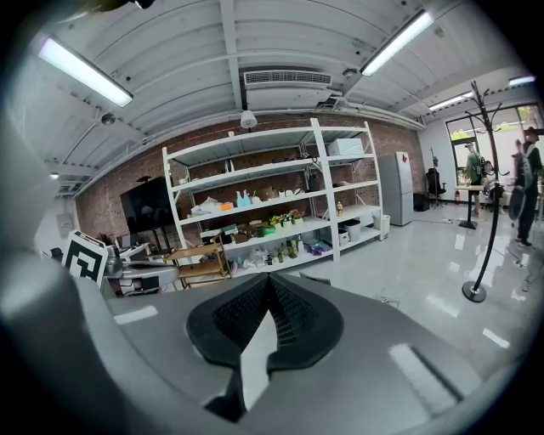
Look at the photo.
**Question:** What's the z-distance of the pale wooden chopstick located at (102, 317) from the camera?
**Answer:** Not visible.

**Question:** Find any shelves and give the pixel.
**Answer:** (272, 203)

**Question:** Find the distance between the spot at pixel (200, 206) and the camera.
**Answer:** 5.3 ft.

